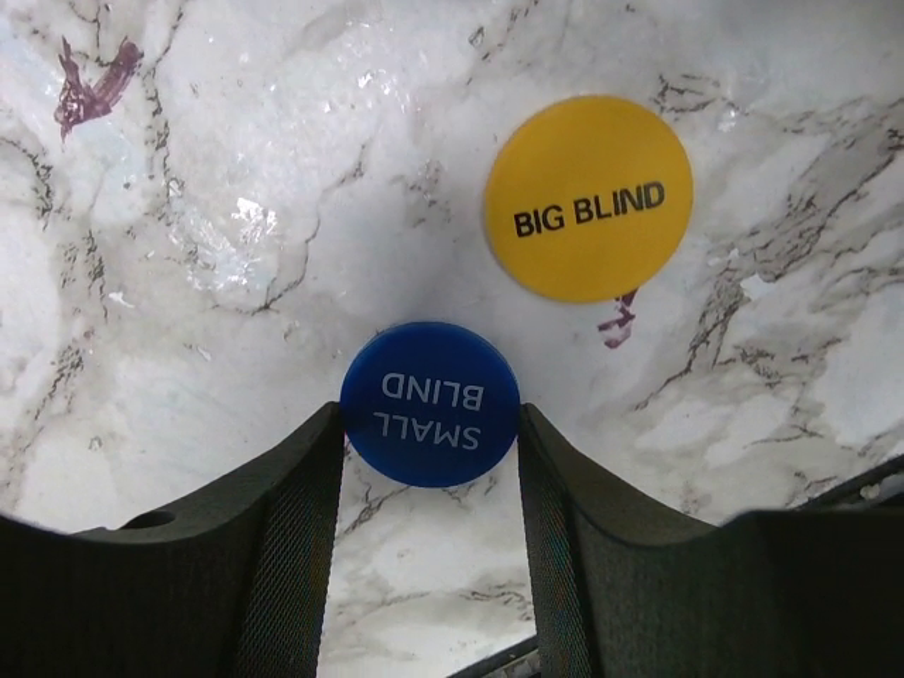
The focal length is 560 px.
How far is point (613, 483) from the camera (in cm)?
9.2
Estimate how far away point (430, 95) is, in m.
0.12
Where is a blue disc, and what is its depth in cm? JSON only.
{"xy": [431, 401], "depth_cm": 14.5}
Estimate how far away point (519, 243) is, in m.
0.13
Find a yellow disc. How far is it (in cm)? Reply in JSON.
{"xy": [591, 184], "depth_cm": 12.7}
